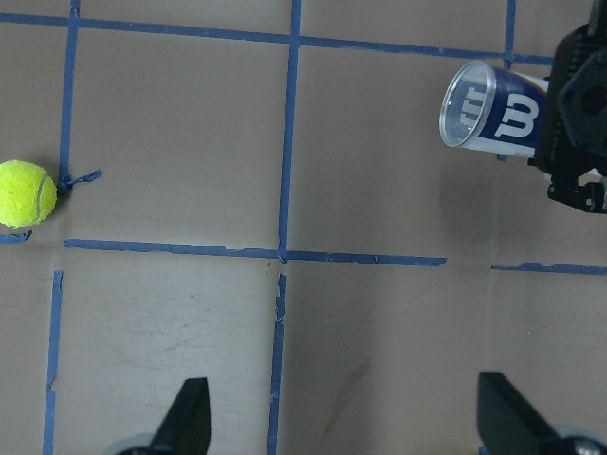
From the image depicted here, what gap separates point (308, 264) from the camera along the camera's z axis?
0.490 m

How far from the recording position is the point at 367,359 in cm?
49.3

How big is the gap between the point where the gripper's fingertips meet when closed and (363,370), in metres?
0.352

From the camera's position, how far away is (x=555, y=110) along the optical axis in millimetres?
265

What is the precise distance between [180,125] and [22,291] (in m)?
0.248

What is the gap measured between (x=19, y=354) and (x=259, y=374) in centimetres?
26.0

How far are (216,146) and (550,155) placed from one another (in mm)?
333

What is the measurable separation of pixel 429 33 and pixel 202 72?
0.849 ft

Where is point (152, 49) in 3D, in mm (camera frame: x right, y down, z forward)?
(-170, -194, 480)

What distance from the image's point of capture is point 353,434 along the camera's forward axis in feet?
1.617

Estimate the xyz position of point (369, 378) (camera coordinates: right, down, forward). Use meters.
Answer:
(0.069, 0.171, 0.494)

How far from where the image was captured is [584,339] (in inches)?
19.99

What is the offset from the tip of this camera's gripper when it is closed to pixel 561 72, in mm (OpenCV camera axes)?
(153, -159, 124)

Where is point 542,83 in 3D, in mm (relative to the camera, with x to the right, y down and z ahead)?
(208, -127, 388)

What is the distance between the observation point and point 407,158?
1.628ft

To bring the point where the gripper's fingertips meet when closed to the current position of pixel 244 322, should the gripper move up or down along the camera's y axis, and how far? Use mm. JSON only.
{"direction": "down", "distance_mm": 48}

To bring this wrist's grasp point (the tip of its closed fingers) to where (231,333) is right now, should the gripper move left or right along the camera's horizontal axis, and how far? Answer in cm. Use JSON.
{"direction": "left", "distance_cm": 9.6}

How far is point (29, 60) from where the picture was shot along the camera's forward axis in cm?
47.3

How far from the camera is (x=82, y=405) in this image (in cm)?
47.6

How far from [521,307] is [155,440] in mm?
485

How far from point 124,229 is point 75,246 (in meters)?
0.056

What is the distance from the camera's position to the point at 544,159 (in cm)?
27.3
